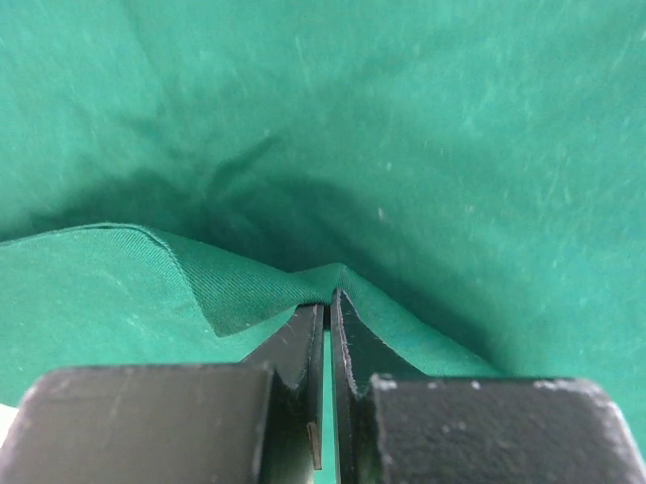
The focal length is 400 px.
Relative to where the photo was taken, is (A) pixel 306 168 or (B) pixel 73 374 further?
(A) pixel 306 168

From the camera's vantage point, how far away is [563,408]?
1.25 inches

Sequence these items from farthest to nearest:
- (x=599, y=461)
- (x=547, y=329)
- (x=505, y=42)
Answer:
(x=547, y=329) → (x=505, y=42) → (x=599, y=461)

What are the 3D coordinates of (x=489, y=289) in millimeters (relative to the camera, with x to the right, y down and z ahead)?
(84, 22, 210)

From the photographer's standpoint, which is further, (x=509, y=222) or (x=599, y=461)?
(x=509, y=222)

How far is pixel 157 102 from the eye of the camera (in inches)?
7.28

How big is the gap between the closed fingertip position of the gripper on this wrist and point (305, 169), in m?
0.070

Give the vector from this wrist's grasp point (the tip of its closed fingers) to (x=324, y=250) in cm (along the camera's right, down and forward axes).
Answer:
(-0.2, -1.7, 6.0)

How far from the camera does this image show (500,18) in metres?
0.154

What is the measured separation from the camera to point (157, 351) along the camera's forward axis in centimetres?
24.0

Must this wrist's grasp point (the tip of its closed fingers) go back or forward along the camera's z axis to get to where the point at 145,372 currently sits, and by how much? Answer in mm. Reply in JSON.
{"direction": "back", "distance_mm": 116}

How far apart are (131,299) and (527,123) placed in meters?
0.213

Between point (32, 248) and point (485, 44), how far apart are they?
0.772 feet

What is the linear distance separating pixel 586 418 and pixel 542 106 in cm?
16.9

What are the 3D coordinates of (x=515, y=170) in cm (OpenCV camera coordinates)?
(8.4, -3.5, 18.1)

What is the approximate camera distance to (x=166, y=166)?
0.652 feet

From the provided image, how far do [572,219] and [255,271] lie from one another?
0.151 metres

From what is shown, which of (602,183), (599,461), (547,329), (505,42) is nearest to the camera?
(599,461)

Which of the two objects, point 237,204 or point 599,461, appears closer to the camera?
point 599,461

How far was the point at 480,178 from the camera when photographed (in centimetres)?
18.4

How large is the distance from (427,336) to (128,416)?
7.25 inches

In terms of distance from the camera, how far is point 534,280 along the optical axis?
0.671 feet

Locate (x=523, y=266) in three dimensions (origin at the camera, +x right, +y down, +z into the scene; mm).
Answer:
(98, 9, 202)

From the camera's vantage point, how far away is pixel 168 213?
210 millimetres

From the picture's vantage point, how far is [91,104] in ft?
0.622

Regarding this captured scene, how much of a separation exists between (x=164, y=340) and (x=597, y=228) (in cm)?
23.9

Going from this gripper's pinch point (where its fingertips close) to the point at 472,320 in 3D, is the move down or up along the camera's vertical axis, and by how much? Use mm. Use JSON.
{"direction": "down", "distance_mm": 22}
